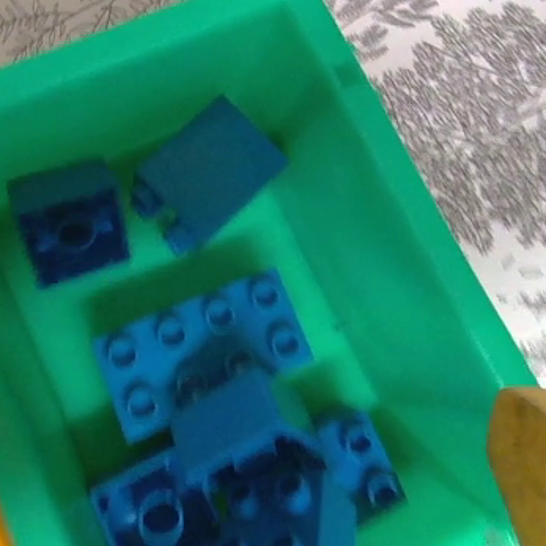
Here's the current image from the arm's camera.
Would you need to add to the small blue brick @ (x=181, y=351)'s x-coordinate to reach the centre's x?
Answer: yes
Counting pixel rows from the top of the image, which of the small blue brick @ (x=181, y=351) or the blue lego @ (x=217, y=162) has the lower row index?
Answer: the blue lego
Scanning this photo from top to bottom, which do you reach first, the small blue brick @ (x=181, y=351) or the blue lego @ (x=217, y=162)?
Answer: the blue lego
